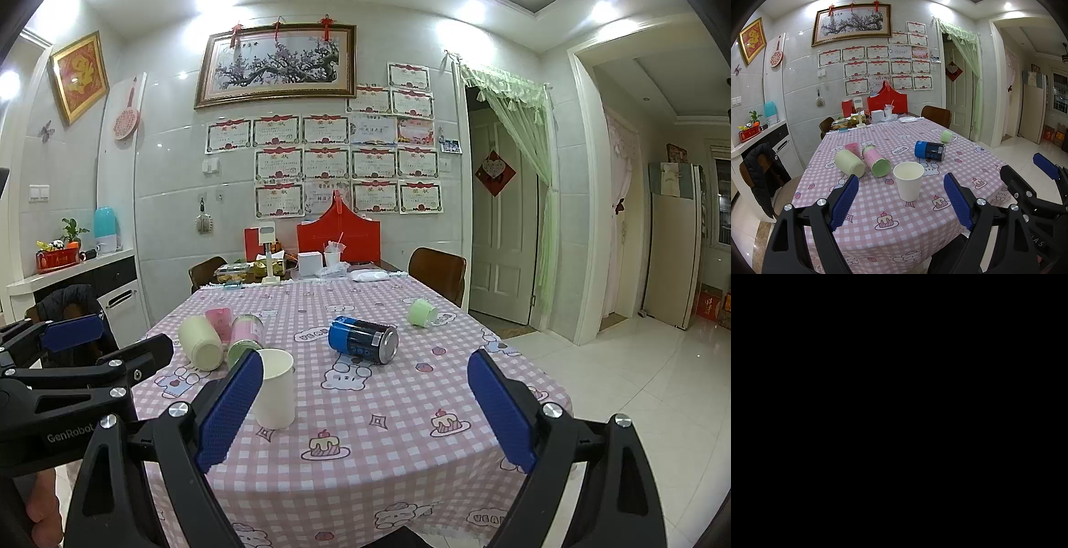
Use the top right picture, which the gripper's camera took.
- Next, the distance between the pink cup located at 852,147 and the small green cup located at 946,136. Give it in meters. Number only.
= 0.431
- Measure the blue can located at 930,150 for me, longest side. Give it in meters. Number only.
= 0.114
- Depth of the cream cup located at 849,163 from the viewer? Give it in meters. Number only.
= 0.385
- In this image, is the blue can located at 930,150 narrower than 0.1 meters? Yes or no?
= Yes.
- Between the white paper cup located at 909,181 and the blue can located at 930,150, which is nearer the lens?
= white paper cup
- From where this photo was taken, how far away is the table located at 921,227? Give it in meters. Number only.
= 0.236
